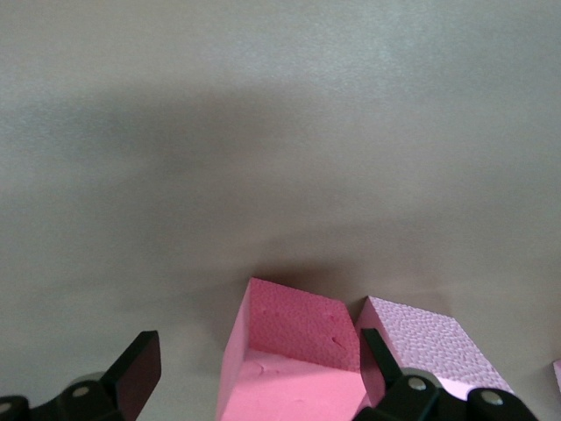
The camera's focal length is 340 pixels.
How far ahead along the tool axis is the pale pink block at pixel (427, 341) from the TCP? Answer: 1.1 cm.
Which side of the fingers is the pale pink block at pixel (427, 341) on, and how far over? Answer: 8.7 cm right.
